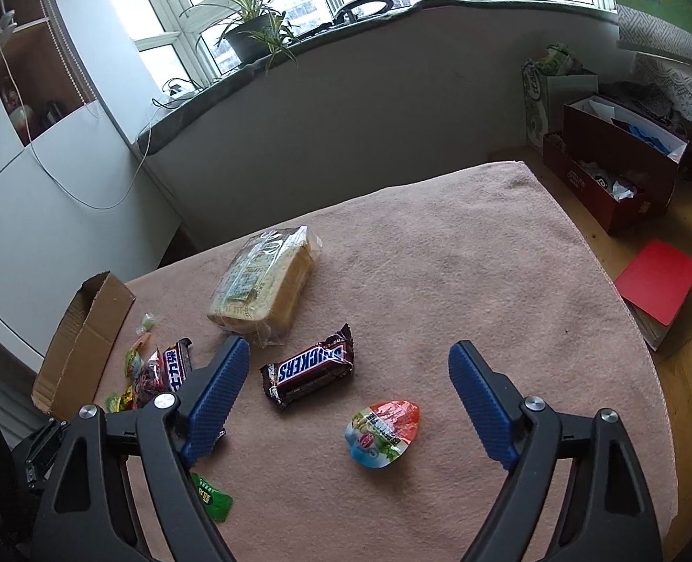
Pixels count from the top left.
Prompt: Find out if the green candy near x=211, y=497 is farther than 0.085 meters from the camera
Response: Yes.

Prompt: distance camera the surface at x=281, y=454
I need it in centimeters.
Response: Close to 18.1 centimeters.

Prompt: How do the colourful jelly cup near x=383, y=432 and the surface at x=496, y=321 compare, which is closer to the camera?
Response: The nearer one is the colourful jelly cup near x=383, y=432.

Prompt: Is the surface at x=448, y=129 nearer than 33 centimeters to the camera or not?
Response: No.

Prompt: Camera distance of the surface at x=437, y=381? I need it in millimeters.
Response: About 181 millimeters.

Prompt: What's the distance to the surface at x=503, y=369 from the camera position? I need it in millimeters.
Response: Somewhere near 166 millimeters.

